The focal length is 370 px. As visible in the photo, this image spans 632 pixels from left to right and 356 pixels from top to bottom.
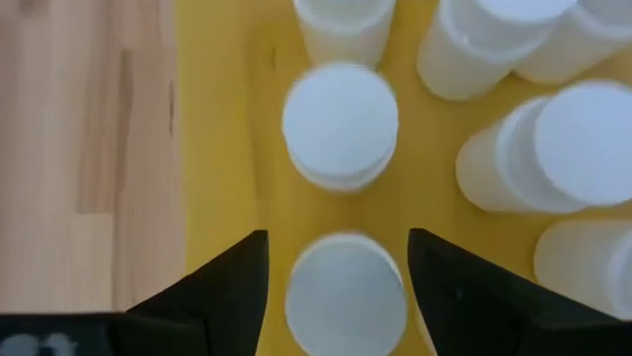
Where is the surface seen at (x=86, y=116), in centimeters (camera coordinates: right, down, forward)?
(-12.6, -3.4, 19.7)

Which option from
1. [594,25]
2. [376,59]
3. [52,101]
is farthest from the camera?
[52,101]

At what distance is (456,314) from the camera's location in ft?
0.253

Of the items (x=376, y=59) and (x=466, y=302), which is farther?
(x=376, y=59)

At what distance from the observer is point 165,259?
185mm

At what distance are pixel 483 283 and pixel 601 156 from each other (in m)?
0.062

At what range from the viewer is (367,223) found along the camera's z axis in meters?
0.177

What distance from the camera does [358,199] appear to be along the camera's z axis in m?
0.178

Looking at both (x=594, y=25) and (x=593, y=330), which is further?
(x=594, y=25)

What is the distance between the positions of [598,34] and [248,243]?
13.6 cm

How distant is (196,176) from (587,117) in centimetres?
16.3

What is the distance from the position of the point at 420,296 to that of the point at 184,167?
5.47 inches

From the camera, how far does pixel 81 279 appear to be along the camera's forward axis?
188 mm

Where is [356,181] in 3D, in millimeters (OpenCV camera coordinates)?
(14, 1, 125)

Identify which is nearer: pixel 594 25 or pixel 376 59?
pixel 594 25

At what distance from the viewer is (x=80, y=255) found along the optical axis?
0.190 m

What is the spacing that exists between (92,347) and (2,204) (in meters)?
0.224

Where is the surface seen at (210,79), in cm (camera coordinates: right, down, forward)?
(-5.6, -5.2, 19.2)

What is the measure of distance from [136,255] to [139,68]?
101 millimetres

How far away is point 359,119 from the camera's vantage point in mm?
109

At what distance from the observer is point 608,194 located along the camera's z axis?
100mm

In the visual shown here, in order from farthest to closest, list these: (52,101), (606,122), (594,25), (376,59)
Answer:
(52,101), (376,59), (594,25), (606,122)

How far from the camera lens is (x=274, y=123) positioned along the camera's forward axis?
186mm
